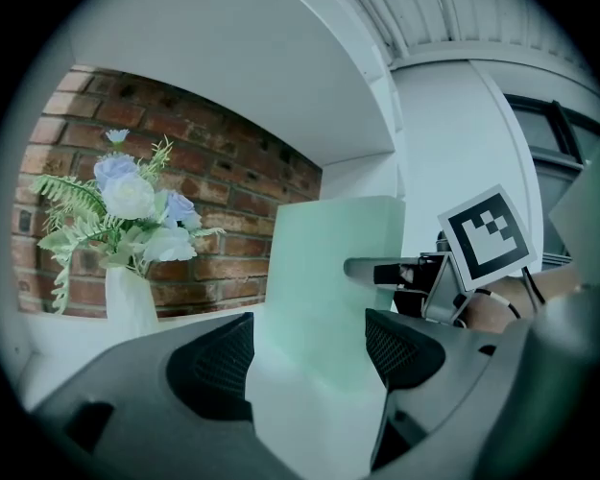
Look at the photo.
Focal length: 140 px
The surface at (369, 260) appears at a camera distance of 144mm.
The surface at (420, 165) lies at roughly 477mm from the camera.
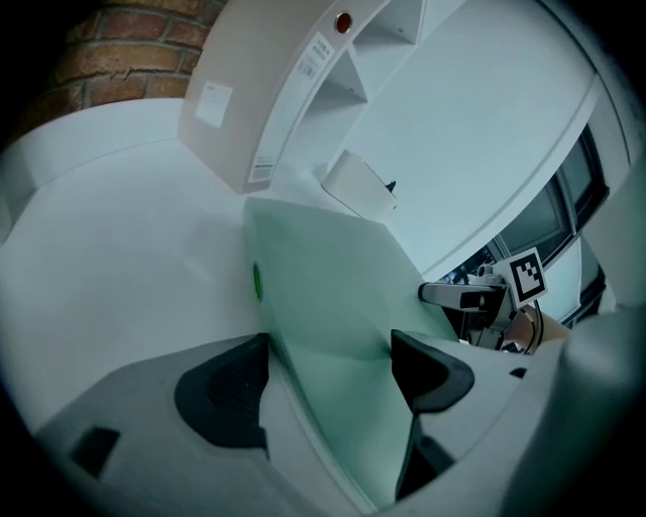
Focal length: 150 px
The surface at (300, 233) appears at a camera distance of 131mm.
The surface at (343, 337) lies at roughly 99mm from the camera.
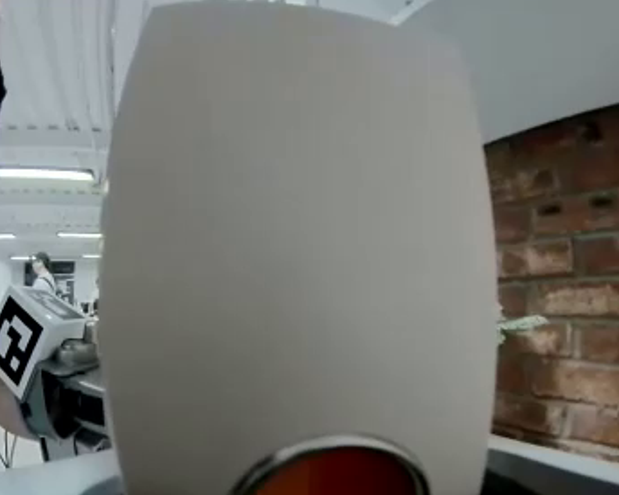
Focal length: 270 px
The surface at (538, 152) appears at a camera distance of 346mm.
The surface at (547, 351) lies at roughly 295mm from the camera.
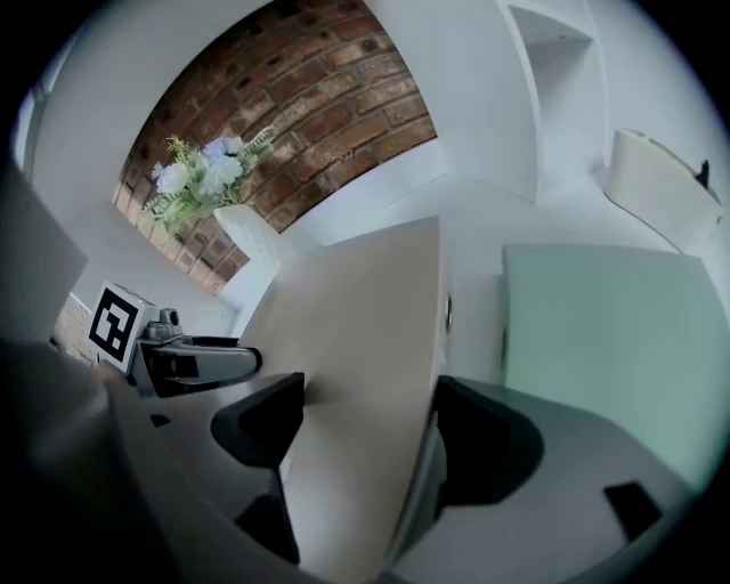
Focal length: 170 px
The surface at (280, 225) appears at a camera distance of 402mm.
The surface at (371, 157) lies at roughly 340mm from the camera.
